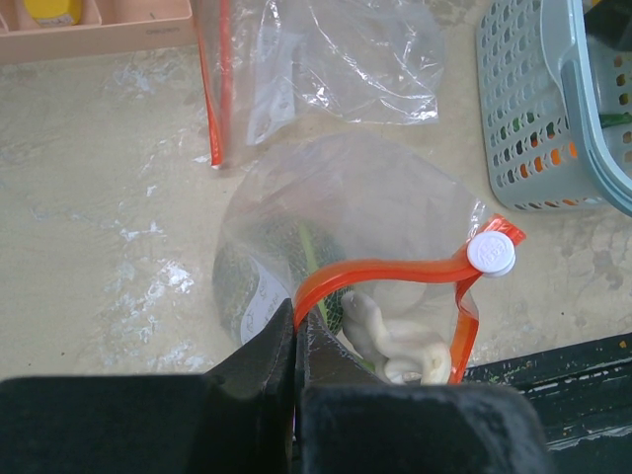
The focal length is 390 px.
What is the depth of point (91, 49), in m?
0.381
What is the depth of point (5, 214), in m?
0.369
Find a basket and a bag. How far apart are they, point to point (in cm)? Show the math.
Basket: at (554, 160), depth ≈ 30.7 cm
Bag: at (354, 59), depth ≈ 35.3 cm
Gap in the image plane ≈ 18.8 cm
Depth gap = 35.3 - 30.7 = 4.6 cm
Distance = sqrt(gap in the image plane^2 + depth gap^2) = sqrt(18.8^2 + 4.6^2) = 19.4 cm
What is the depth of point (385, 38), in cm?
33.7
